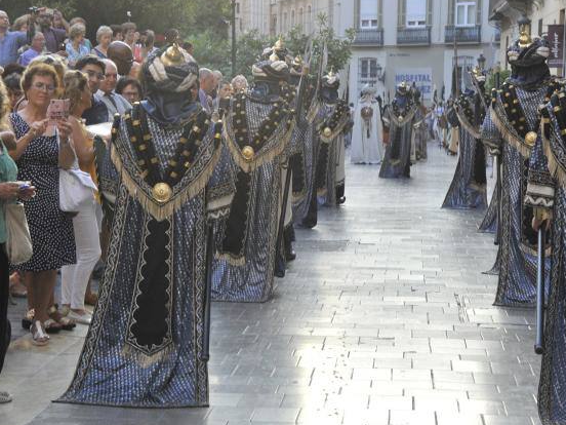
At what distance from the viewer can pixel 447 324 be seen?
346 inches

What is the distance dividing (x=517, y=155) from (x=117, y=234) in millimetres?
4599

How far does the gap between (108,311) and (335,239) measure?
7640mm

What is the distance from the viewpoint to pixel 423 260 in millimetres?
12251

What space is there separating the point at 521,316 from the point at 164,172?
3.85 meters

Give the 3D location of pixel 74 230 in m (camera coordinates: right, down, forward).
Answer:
(-1.53, 0.13, 8.30)

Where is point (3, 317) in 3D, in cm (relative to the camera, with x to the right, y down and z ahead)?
(-157, 59, 632)

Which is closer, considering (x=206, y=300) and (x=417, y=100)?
(x=206, y=300)

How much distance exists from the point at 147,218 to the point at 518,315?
3841 mm

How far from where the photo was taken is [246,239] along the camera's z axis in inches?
404

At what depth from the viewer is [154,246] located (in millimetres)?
6560

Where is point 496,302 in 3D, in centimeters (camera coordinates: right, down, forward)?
(180, 76, 963)

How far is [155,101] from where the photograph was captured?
260 inches

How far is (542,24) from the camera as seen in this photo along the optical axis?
34800 mm

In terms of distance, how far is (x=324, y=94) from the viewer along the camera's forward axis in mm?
17665

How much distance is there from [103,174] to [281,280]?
14.0 ft

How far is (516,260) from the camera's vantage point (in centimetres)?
982

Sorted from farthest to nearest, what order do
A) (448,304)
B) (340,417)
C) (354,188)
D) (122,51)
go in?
(354,188)
(122,51)
(448,304)
(340,417)

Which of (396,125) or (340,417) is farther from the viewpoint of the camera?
(396,125)

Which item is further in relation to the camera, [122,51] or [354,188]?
[354,188]

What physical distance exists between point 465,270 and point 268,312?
295 centimetres

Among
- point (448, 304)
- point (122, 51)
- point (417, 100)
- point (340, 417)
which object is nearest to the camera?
point (340, 417)

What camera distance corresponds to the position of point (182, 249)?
6.57m
